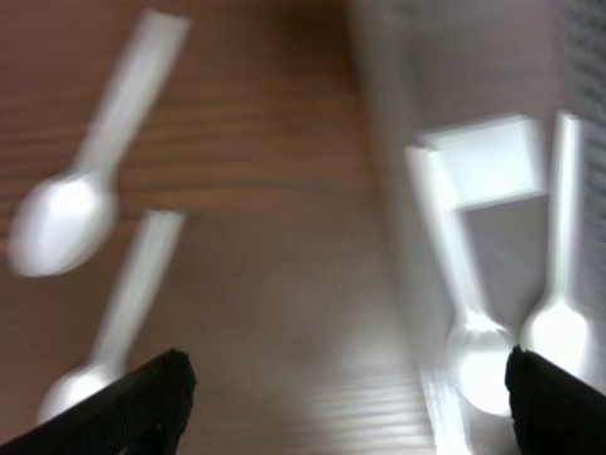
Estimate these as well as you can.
Would the spot at pixel (443, 19) be more than 0.51 meters from the camera in this shot? (Y/N)
N
What's the distance to the spot at pixel (208, 115) from the camera position? Roughly is fine. Tell me briefly.
That's 0.24 meters.
Please tell me the depth of the spot at pixel (173, 105) as seen from the camera. Roughly is fine. Tell me briefly.
The depth is 0.25 meters.
What depth would a depth sensor at the camera report for the spot at pixel (283, 223)? Roughly is fine. Tell me briefly.
Around 0.25 meters.
How far away from the viewer does the spot at pixel (0, 216) sit? Roughly is fine. Tell me briefly.
It's roughly 0.27 meters from the lens.
Roughly how far is the spot at pixel (283, 223) from the spot at pixel (173, 105) in the actual scene? Roughly is fine. Tell me briefly.
Around 0.09 meters.
Can you estimate how far the spot at pixel (208, 115) is from the spot at pixel (54, 186)? Roughly is fine. Tell me briefly.
I get 0.10 meters.
Give the 3D distance separating the spot at pixel (443, 19) and the spot at pixel (413, 264). Roughly is fine. Tell me briefly.
About 0.14 meters.
